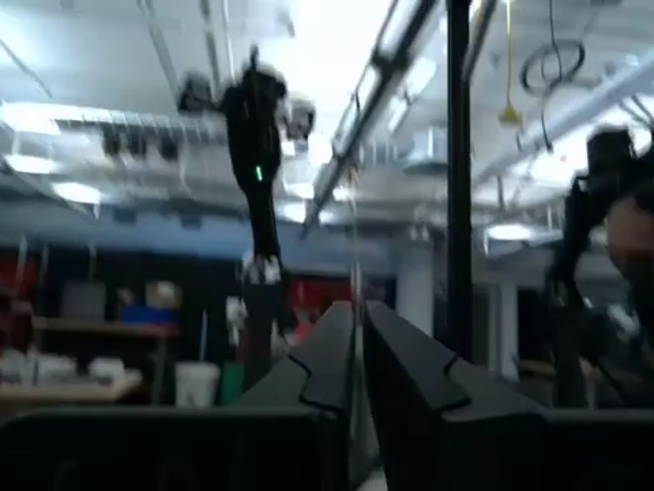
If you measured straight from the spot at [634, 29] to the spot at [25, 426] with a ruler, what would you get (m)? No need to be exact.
~3.2 m
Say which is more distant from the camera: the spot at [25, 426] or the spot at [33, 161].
The spot at [33, 161]
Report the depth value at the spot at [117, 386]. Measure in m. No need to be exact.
~2.2 m
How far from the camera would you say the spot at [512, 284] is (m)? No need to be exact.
~5.4 m
